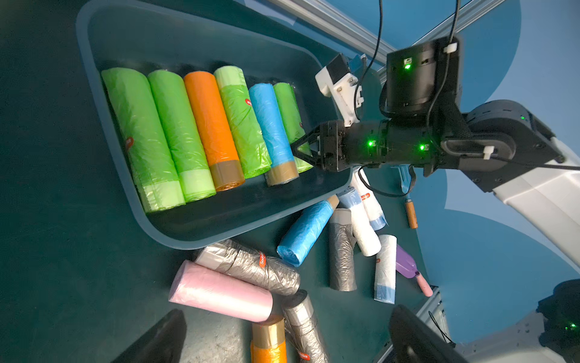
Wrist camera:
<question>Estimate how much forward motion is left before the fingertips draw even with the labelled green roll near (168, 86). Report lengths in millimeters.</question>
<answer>209 millimeters</answer>
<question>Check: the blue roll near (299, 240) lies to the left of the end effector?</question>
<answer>no</answer>
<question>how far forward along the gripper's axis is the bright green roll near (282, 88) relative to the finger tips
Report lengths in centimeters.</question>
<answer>32.0 centimeters</answer>
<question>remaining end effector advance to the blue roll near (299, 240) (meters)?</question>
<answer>0.197 meters</answer>
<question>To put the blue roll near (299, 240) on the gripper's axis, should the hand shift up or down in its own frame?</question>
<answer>down</answer>
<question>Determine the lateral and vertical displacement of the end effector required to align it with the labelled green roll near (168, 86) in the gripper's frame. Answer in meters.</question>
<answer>left 0.141 meters and up 0.087 meters</answer>
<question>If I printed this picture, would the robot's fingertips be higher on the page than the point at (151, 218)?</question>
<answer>no</answer>
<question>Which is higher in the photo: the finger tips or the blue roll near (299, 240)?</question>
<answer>the blue roll near (299, 240)</answer>
